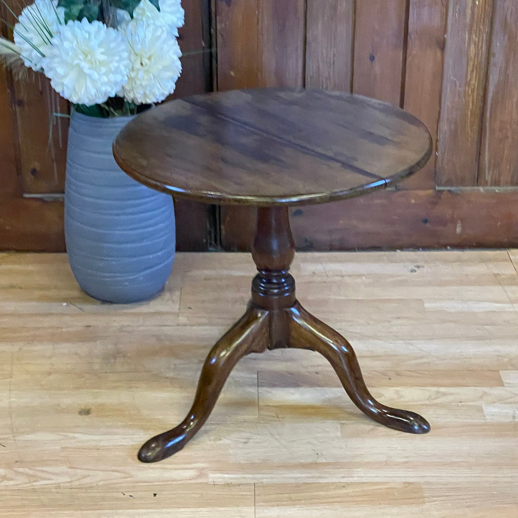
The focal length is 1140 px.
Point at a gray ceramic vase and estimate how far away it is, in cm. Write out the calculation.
Position in the image: (113, 218)
Edges: (82, 114), (137, 301)
Size in the image = √((137 - 82)² + (301 - 114)²) = 195 px
Real size ≈ 55.3 cm
Depth = focal length · real size / size in the image = 1140 · 55.3 / 195 = 323.3 cm
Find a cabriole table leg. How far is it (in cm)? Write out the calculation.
Position in the image: (275, 333)
Edges: (155, 461), (304, 310)
Size in the image = √((304 - 155)² + (461 - 310)²) = 212 px
Real size ≈ 52.3 cm
Depth = focal length · real size / size in the image = 1140 · 52.3 / 212 = 281.2 cm
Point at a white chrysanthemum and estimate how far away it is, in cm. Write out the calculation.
Position in the image: (87, 62)
Edges: (45, 74), (127, 49)
Size in the image = √((127 - 45)² + (74 - 49)²) = 86 px
Real size ≈ 21.2 cm
Depth = focal length · real size / size in the image = 1140 · 21.2 / 86 = 281.0 cm
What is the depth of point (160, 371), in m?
3.057
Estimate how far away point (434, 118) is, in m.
3.534
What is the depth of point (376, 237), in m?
3.701
